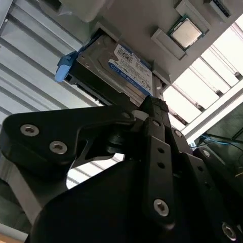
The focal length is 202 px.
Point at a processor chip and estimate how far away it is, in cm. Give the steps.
Position in the image: (187, 31)
Edge pixels: (175, 23), (194, 42)
Apparent span = sqrt((194 - 175)^2 + (42 - 23)^2) = 27 px
Real span: about 3.5 cm
Distance from the camera = focal length * real span / apparent span = 202 * 3.5 / 27 = 26.2 cm
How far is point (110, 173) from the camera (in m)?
0.077
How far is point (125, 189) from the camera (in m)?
0.073
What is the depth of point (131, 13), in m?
0.271
